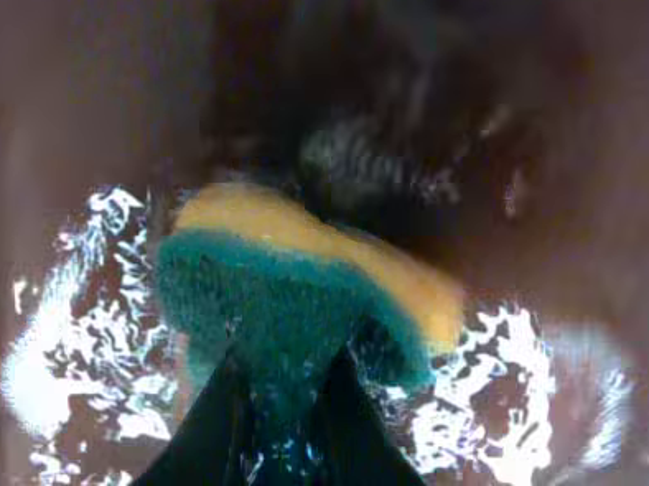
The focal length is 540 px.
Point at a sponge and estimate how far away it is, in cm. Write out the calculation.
Position in the image: (284, 287)
Opposite edges: (254, 399), (341, 231)
Size in the image = √((341 - 254)² + (399 - 231)²) = 189 px
Real size ≈ 3.0 cm
Distance = focal length × real size / size in the image = 540 × 3.0 / 189 = 8.6 cm
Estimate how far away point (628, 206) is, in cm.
9.5
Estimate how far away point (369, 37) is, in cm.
9.1
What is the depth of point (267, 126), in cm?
9.6
